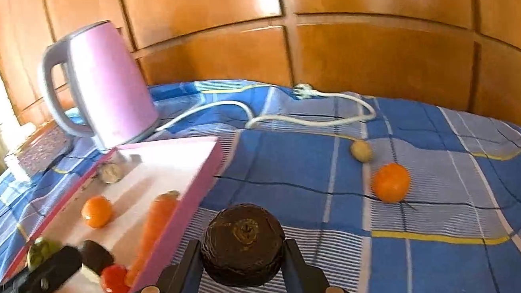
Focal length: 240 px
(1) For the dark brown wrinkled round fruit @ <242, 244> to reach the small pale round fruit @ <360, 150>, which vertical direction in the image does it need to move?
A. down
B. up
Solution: B
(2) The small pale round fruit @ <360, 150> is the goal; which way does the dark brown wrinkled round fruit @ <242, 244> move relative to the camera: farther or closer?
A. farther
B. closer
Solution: A
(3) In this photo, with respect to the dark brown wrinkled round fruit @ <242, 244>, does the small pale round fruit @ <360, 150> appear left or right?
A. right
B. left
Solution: A
